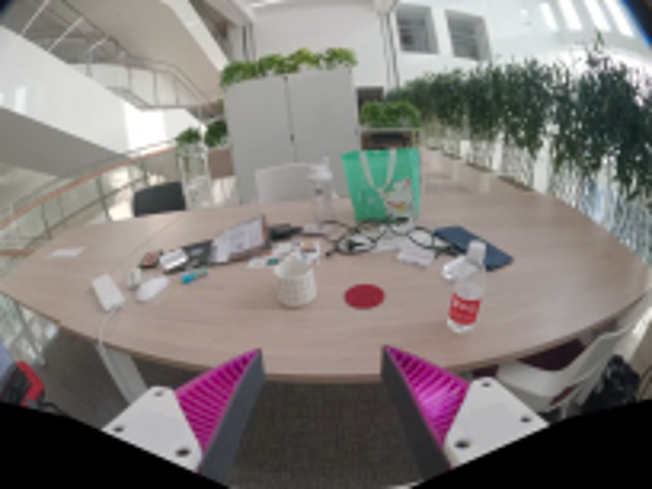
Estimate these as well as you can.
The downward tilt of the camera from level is 26 degrees.
